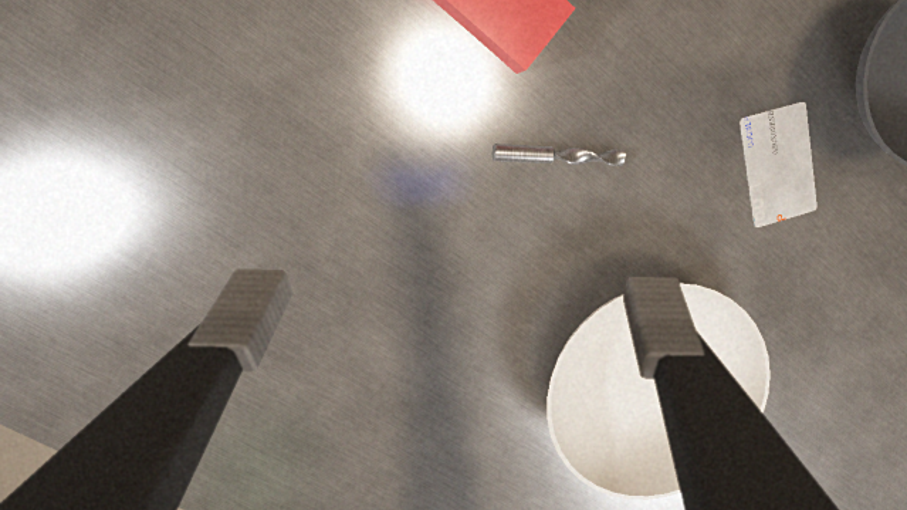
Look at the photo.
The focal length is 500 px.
If the end effector travels 7 in straight along where it's pointed, does it stop short of the card?
yes
gap between jaw tips and the bowl at <623, 405>? Give it in inches. A rough figure will do. Leave out the unit.
13
In the photo, does the card appear to the left of the hand?
no
Would a 20 in advance of the TCP along its approach vector fall short of the drill bit?
no
In image terms, is the drill bit left of the end effector?
no
how far ahead of the gripper tips is the spot at pixel <582, 141> along its axis
Give it in inches. A rough figure will do. Leave out the unit.
9
